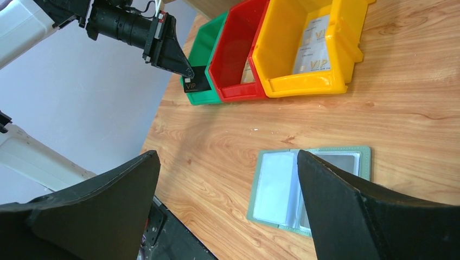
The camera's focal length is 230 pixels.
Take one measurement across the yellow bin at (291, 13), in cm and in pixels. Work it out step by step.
Real span ≈ 13.2 cm
Edges: (254, 48), (358, 48)
Span in the image = 358 - 254 = 104 px
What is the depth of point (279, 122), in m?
0.359
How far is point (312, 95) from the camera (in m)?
0.330
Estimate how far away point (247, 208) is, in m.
0.347
